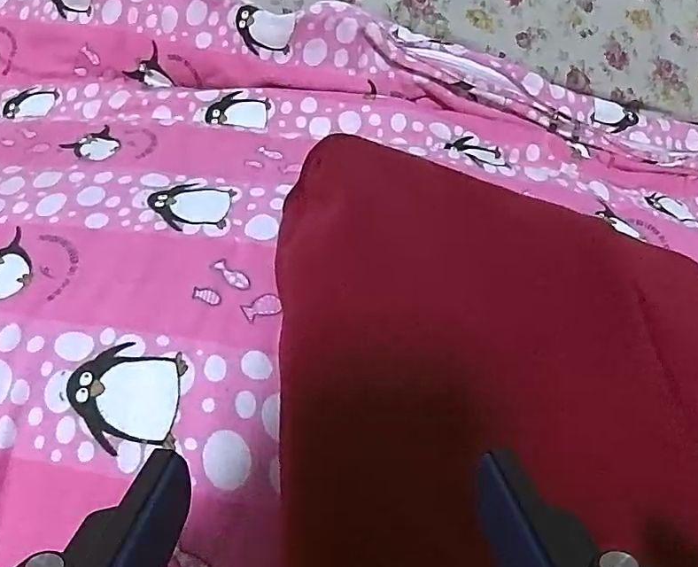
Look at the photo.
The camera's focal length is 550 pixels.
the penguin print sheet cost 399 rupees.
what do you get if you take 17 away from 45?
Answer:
45 minus 17 is 28.
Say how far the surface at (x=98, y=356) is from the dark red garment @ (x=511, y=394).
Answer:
approx. 172 mm
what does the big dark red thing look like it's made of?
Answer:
it looks like it's made of soft fabric.
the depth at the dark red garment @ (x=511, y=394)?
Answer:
approx. 169 mm
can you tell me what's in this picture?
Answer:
a dark red piece of cloth is lying on a pink sheet printed with penguins, fish and white dots, with two dark gripper fingers at the bottom edge.
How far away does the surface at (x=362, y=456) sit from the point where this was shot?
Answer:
approx. 154 mm
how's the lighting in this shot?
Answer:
it's lit well enough to see things, but a dark shadow falls on the lower part of the scene.
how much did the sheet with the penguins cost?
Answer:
399 rupees
